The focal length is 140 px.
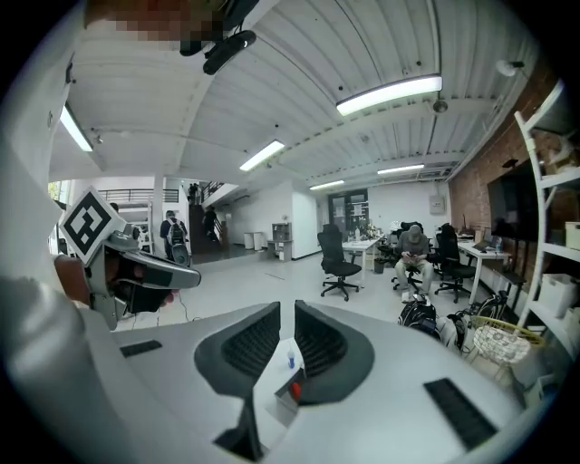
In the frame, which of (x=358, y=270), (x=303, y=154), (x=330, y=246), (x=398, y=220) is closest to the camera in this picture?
(x=358, y=270)

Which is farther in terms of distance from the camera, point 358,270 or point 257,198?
point 257,198

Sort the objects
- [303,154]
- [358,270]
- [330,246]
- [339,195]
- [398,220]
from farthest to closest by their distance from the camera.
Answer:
[339,195], [398,220], [303,154], [330,246], [358,270]

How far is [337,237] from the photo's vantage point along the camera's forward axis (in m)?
2.311

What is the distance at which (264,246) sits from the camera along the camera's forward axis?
492.7 centimetres

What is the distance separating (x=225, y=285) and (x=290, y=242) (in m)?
2.286

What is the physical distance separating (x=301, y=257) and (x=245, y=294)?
2.604 meters

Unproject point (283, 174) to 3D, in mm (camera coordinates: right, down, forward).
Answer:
(-197, -1678, 3651)

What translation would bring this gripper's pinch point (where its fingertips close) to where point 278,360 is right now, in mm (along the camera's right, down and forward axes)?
(-36, 414, 292)

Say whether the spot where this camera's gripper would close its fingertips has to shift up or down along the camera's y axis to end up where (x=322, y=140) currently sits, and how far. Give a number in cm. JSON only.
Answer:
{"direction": "up", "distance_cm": 170.4}

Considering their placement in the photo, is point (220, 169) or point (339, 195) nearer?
point (220, 169)

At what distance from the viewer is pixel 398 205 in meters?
3.963

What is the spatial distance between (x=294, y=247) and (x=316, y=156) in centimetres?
263.8

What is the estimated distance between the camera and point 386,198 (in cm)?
422.0

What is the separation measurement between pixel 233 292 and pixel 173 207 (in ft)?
19.823

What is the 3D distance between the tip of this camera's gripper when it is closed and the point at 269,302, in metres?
2.081

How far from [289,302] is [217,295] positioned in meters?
1.228

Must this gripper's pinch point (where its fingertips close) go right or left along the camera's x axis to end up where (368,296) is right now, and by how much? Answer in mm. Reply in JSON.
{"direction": "right", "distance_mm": 1208}

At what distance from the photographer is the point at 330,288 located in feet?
6.650

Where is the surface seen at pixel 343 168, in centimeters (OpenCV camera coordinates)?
(150.1, -188.0, 352.6)

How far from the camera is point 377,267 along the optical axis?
2.700 m

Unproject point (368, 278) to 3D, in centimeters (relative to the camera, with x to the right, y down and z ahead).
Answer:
(157.4, 89.8, 246.6)

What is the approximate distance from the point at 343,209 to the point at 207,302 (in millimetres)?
5292

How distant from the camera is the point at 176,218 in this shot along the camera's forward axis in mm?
2144

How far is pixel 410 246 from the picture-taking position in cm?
165.9

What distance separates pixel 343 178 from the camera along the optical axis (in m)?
3.995
